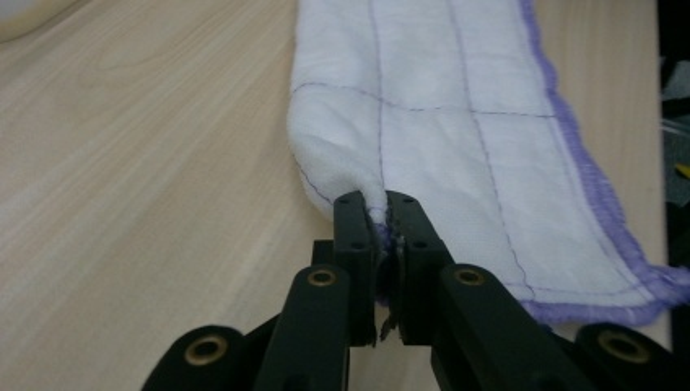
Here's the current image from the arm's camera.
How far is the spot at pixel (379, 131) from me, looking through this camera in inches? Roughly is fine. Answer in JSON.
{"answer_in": 6}
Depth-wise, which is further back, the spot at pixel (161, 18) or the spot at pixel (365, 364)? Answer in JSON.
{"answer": "spot at pixel (161, 18)"}
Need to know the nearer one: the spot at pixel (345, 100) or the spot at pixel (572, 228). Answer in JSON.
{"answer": "spot at pixel (572, 228)"}
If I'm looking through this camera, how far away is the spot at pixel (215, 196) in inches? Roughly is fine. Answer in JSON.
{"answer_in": 5}
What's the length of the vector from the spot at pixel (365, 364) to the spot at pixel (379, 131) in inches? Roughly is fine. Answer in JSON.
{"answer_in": 3}
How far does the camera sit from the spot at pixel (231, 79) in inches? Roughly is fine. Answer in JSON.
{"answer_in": 7}
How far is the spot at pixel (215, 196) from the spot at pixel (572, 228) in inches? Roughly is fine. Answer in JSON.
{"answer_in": 5}
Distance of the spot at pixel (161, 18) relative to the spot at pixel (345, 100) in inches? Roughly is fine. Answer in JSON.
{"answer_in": 5}
